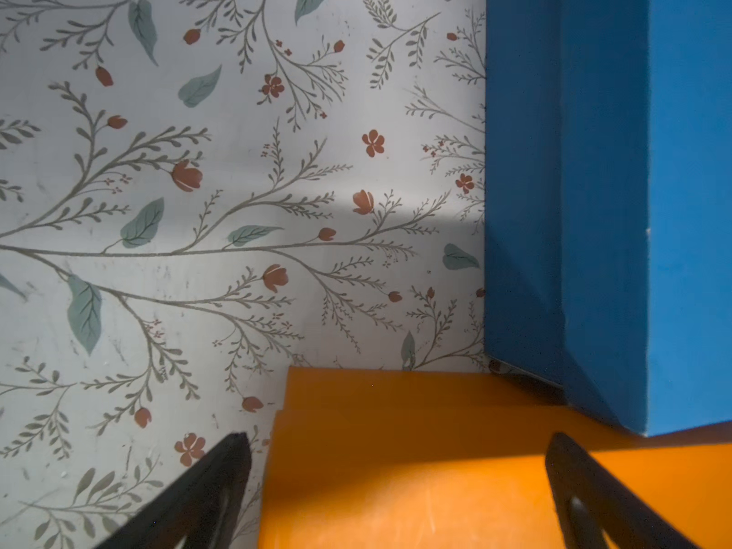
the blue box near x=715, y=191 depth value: 4.9 in.
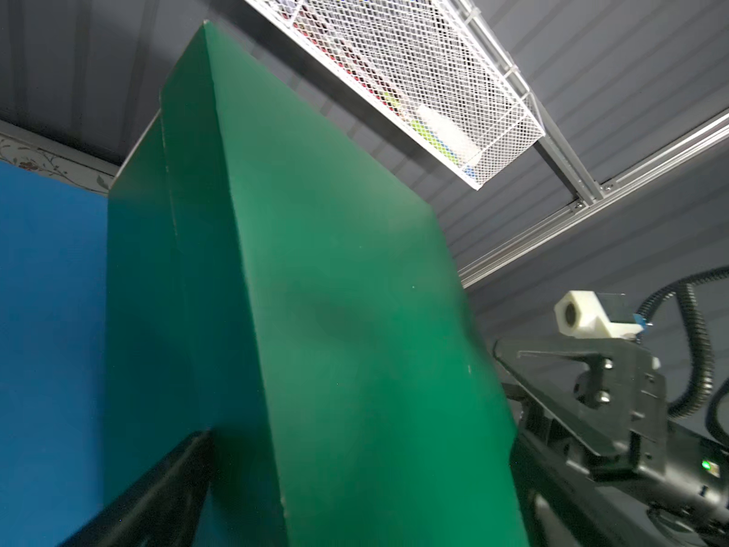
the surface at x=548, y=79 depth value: 18.4 in.
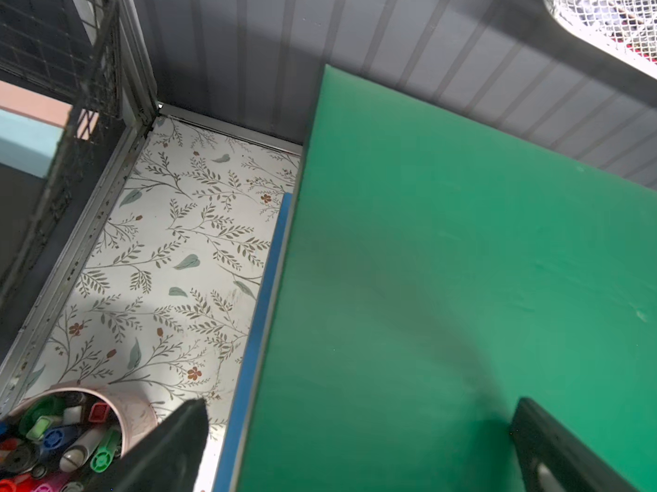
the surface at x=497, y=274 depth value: 4.7 in.
